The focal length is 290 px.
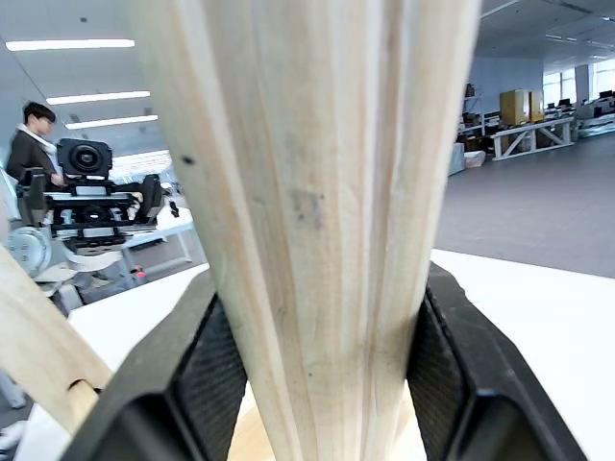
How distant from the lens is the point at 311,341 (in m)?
0.065

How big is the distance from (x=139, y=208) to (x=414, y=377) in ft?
1.026

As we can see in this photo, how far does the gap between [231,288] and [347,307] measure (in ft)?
0.081

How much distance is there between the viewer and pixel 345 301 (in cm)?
6.1

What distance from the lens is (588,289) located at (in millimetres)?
372

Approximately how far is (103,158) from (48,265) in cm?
14.1

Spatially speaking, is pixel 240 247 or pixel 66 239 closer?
pixel 240 247

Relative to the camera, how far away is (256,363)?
73 mm

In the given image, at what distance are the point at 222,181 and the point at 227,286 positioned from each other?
23 mm

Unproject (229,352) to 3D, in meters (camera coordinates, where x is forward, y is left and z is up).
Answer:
(0.070, 0.021, -0.026)

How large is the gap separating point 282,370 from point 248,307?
0.020 m

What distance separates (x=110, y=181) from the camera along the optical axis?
28.9 cm

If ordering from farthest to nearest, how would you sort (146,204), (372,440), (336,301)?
1. (146,204)
2. (372,440)
3. (336,301)

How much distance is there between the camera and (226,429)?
0.225ft

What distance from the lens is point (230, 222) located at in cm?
5.4

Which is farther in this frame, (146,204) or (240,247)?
(146,204)

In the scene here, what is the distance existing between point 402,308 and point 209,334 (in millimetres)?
42

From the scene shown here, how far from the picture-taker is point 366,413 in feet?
0.268

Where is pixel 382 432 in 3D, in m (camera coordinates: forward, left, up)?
(0.089, -0.019, -0.058)

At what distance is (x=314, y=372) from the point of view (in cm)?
7.0

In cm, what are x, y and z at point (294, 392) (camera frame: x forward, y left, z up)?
(7.5, 0.6, -3.8)

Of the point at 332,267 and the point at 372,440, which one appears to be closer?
the point at 332,267

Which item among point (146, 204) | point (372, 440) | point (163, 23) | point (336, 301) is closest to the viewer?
point (163, 23)
